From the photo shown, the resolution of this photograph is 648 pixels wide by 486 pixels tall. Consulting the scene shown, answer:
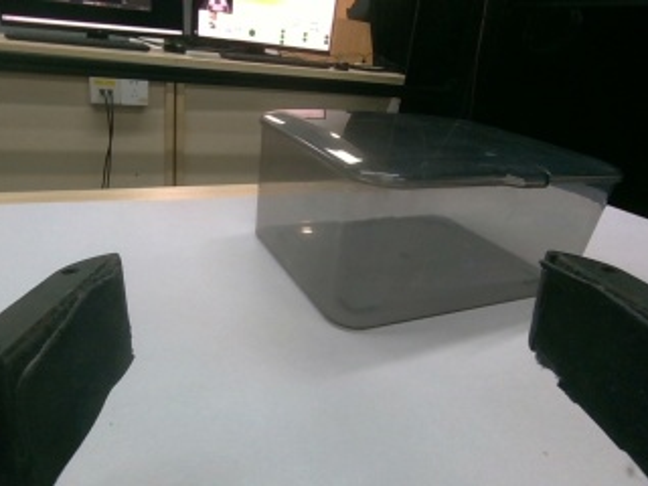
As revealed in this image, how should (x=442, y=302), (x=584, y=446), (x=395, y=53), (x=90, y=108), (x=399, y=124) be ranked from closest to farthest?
1. (x=584, y=446)
2. (x=442, y=302)
3. (x=399, y=124)
4. (x=90, y=108)
5. (x=395, y=53)

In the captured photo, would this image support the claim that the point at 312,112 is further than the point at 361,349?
Yes

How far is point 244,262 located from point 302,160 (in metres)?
0.095

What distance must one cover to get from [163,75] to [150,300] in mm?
1183

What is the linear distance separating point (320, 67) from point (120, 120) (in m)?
0.865

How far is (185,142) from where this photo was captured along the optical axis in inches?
59.56

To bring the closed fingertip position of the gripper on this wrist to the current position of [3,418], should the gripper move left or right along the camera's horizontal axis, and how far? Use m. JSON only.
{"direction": "left", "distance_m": 0.041}

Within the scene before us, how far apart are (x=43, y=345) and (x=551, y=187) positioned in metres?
0.305

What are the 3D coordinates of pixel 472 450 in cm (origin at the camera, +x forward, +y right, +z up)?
(20.7, 6.8, -9.5)

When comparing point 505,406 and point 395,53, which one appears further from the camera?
point 395,53

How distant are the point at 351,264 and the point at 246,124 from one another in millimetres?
1449

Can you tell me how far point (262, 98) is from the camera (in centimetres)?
159.1

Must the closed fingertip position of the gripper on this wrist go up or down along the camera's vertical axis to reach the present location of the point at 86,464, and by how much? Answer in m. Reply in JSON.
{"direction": "down", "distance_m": 0.081}

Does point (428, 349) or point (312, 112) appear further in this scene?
point (312, 112)

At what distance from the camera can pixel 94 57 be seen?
3.836ft

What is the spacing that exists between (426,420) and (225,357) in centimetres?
10.7

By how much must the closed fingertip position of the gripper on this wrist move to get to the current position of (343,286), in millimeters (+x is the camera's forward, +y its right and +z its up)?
(151, 11, -18)

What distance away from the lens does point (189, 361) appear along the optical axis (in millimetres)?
228

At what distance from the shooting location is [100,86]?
4.095ft

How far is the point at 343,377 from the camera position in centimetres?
23.6

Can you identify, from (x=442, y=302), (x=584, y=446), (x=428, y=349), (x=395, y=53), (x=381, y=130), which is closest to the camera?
(x=584, y=446)

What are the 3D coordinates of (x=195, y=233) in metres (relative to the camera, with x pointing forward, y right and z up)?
(0.367, -0.110, 0.008)

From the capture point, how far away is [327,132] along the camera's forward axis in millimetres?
305

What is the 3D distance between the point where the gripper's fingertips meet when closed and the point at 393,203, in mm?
136

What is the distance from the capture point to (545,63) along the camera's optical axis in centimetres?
142.8

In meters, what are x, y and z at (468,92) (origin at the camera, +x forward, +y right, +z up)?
(1.477, 0.468, 0.493)

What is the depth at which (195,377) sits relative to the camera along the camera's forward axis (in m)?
0.218
